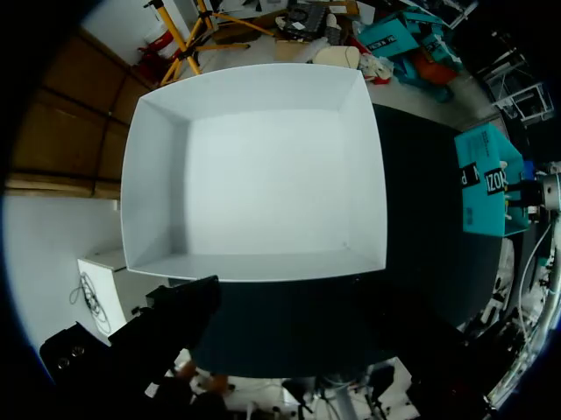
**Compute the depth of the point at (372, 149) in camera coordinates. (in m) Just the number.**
0.223

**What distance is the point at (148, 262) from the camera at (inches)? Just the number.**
10.1

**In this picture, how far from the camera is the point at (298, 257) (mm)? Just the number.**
304

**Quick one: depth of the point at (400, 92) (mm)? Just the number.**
1099

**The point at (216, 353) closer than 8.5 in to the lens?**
no

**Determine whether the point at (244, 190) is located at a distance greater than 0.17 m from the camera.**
yes

